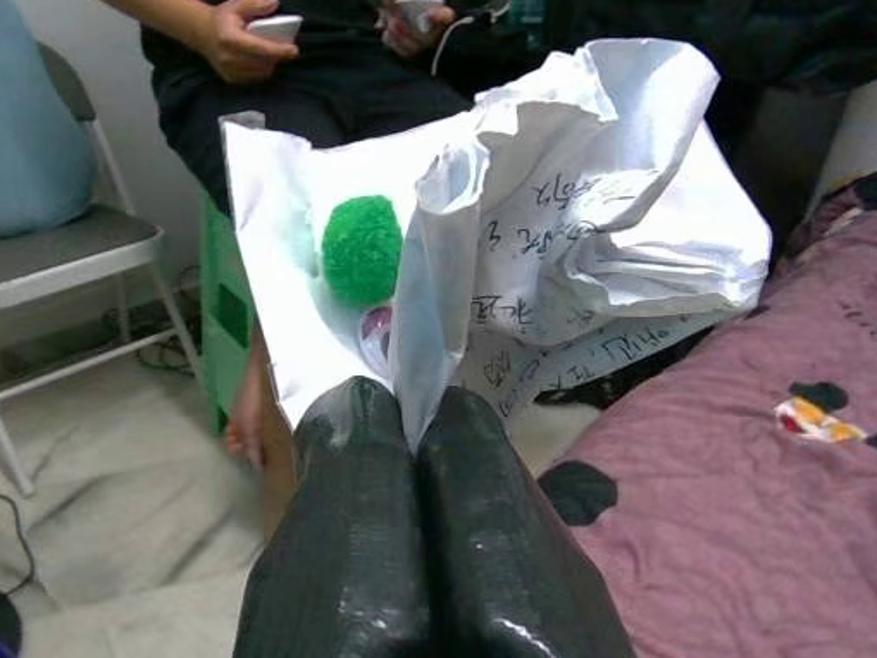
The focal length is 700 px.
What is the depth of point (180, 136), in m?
0.94
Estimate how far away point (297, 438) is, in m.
0.09
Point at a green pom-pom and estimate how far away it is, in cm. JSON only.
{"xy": [360, 248], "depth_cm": 11.8}
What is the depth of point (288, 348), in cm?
11.0
